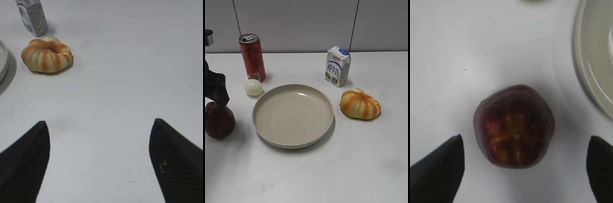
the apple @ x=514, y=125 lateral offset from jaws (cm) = left: 0.7
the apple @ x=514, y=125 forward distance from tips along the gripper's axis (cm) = 3.1
